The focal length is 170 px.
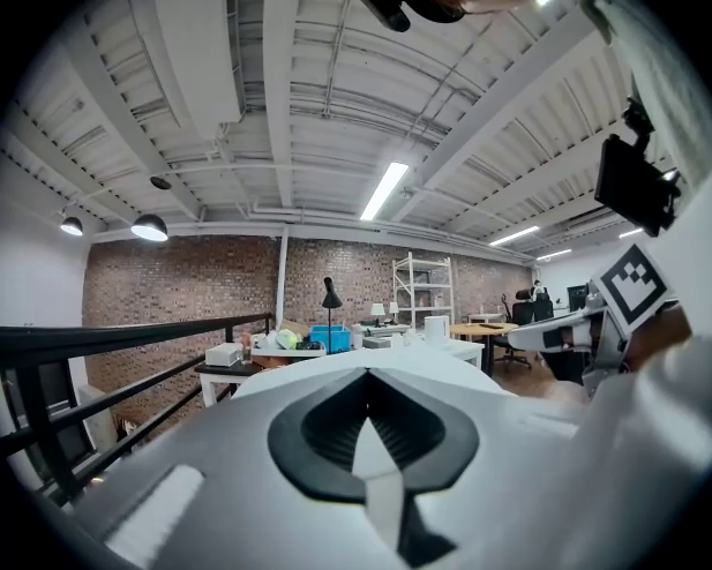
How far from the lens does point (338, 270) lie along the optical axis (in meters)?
3.258

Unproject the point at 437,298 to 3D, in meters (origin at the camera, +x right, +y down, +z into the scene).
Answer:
(1.521, 0.249, 3.051)

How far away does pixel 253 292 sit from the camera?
2827mm

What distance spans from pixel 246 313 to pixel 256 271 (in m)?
0.752

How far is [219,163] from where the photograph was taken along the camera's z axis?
1.670 meters

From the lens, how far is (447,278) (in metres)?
3.756

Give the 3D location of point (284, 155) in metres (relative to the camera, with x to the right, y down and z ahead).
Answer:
(-0.816, -1.461, 1.628)

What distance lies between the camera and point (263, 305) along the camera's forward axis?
2843 mm

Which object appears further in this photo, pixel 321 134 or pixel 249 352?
pixel 321 134

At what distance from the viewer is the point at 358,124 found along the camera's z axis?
1493mm

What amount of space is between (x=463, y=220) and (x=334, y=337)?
362.2 cm

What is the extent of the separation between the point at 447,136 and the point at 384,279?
2.578 metres

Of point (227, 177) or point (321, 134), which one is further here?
point (227, 177)

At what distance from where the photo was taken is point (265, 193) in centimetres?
258.5

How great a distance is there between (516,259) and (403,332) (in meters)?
5.283

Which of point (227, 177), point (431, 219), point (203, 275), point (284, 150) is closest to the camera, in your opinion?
point (284, 150)

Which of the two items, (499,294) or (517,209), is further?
(499,294)

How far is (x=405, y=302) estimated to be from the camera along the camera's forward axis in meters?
3.439

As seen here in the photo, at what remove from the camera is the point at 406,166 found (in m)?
1.468

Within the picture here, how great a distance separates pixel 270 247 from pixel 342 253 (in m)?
1.347

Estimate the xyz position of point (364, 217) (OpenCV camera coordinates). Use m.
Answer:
(0.115, -0.996, 2.466)

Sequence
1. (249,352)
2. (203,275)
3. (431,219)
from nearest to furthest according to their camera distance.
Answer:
(249,352), (203,275), (431,219)

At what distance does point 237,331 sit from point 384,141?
3595mm
